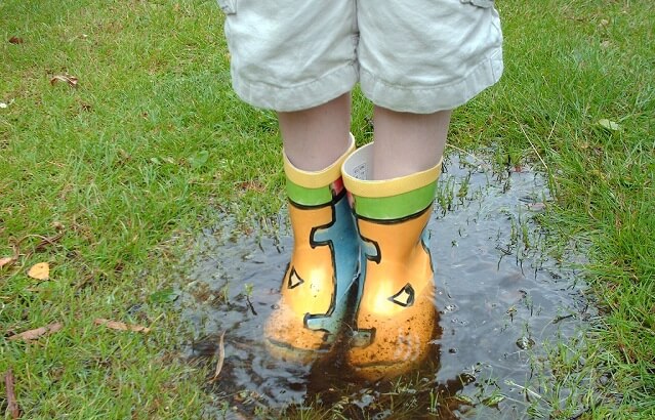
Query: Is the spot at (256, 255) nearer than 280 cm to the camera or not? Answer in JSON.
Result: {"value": true}
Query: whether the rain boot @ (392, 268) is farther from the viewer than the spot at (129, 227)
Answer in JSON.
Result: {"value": false}
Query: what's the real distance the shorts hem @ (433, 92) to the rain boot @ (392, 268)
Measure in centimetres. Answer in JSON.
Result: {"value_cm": 22.6}
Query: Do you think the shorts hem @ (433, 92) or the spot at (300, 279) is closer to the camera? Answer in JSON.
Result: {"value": "shorts hem @ (433, 92)"}
